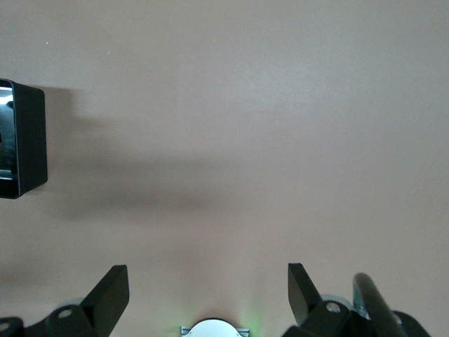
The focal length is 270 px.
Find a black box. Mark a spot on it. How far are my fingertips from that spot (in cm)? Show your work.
Where the fingertips would meet: pixel (208, 268), depth ≈ 16.4 cm
Black box: pixel (22, 102), depth ≈ 54.3 cm
Forward = object depth - fingertip depth = 54.3 - 16.4 = 37.9 cm
Right of the fingertips ≈ -40.1 cm
Down from the fingertips ≈ -19.6 cm
Straight-line distance = √(forward² + right² + down²) = √(37.9² + (-40.1)² + (-19.6)²) = 58.6 cm
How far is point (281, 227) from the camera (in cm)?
66.9
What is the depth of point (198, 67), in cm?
60.3
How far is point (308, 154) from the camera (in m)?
0.632
